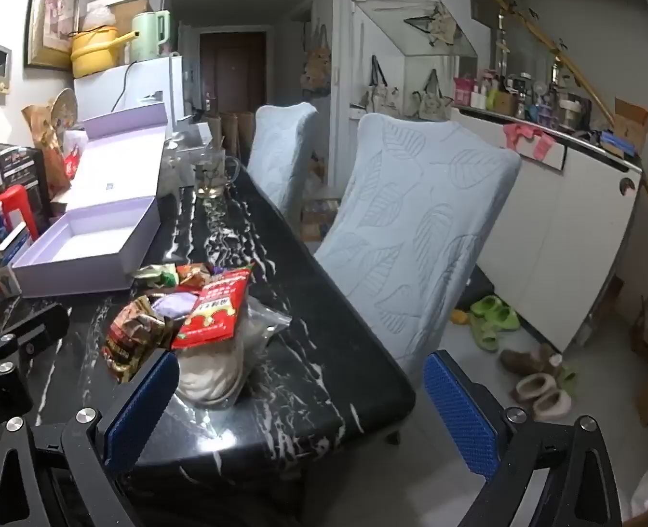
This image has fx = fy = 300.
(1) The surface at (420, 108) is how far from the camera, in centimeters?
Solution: 216.8 cm
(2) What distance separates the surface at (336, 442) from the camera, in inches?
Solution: 8.3 in
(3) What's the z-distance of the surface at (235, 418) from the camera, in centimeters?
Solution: 21.3 cm
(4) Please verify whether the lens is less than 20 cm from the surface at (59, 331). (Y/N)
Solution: Y
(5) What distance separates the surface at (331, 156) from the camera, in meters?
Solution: 2.165 m
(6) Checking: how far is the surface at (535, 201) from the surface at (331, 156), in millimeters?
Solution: 1493 mm
